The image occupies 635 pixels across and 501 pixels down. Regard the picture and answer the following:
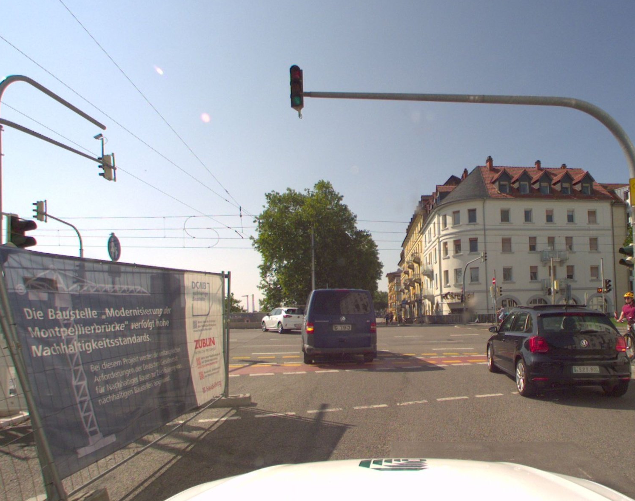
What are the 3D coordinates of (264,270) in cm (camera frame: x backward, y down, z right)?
(-5131, 249, -602)

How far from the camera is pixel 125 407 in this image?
4024 millimetres

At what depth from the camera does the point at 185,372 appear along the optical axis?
523 cm

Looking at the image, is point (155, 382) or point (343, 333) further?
point (343, 333)

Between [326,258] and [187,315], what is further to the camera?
[326,258]

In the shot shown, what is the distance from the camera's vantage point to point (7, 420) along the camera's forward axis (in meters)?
5.87

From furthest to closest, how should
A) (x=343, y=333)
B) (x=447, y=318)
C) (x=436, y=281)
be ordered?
1. (x=436, y=281)
2. (x=447, y=318)
3. (x=343, y=333)

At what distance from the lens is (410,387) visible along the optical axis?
22.8 ft

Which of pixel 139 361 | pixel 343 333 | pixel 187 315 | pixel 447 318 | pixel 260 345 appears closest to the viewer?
pixel 139 361

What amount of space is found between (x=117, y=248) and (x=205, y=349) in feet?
18.9

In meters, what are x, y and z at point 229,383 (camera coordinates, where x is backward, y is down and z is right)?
(-6.45, 2.03, -1.32)

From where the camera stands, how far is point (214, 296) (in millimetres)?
6265

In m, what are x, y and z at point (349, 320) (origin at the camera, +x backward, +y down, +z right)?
(-9.88, 1.67, 0.80)

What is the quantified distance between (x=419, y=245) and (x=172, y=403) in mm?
69290

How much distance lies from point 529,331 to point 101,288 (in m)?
5.50

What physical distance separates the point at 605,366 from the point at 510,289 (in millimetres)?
43153

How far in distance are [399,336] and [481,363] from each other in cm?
944

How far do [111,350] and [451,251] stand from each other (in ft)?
154

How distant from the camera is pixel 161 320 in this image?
4.98 metres

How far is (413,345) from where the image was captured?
1520cm

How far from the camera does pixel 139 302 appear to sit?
4.59 metres

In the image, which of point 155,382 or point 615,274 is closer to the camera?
point 155,382

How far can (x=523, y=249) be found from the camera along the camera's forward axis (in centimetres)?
4510
